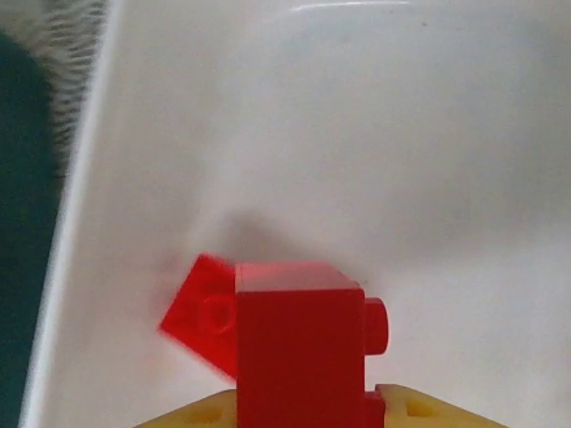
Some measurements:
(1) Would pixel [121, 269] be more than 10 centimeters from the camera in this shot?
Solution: Yes
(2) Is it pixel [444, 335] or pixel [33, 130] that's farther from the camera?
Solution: pixel [33, 130]
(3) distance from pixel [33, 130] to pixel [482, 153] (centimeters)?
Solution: 17.9
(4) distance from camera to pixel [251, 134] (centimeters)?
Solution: 20.5
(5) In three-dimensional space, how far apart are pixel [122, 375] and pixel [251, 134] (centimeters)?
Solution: 10.1
